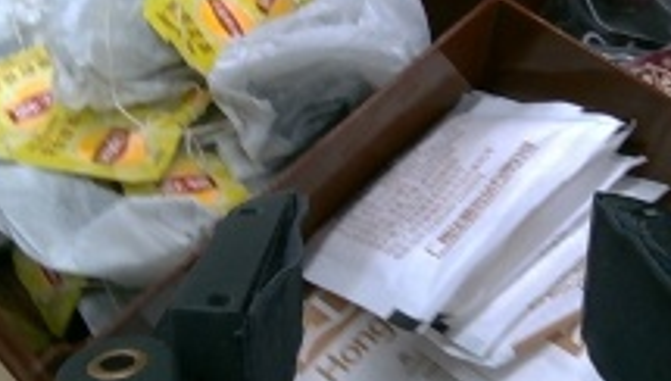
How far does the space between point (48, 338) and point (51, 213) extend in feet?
0.130

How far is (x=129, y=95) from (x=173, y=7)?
0.076ft

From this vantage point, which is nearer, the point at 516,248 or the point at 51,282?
the point at 516,248

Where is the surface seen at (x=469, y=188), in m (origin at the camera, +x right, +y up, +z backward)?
(0.029, 0.000, -0.143)

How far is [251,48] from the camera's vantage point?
0.148m

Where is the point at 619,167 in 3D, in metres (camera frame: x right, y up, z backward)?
(0.066, 0.005, -0.153)

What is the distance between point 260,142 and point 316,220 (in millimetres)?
23

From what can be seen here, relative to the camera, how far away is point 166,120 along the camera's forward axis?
16.7cm

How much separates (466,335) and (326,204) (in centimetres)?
4.4

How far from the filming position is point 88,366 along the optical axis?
7.0 centimetres

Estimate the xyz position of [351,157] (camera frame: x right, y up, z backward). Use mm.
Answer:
(4, 7, -151)

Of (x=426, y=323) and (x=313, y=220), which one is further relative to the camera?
(x=313, y=220)

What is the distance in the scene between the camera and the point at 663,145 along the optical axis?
15.0 cm

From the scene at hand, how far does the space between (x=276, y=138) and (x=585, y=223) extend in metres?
0.073

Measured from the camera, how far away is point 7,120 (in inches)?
6.60

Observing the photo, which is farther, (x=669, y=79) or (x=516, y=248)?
(x=669, y=79)

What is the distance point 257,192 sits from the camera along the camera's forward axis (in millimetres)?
166

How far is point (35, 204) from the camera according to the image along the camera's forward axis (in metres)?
0.140

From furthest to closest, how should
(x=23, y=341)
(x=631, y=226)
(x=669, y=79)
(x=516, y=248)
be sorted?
(x=669, y=79) → (x=516, y=248) → (x=23, y=341) → (x=631, y=226)

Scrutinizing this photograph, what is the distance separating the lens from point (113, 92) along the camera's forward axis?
0.520ft

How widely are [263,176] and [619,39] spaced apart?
0.102m

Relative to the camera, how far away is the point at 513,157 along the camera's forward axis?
5.70 inches

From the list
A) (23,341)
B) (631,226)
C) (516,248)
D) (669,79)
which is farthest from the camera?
(669,79)
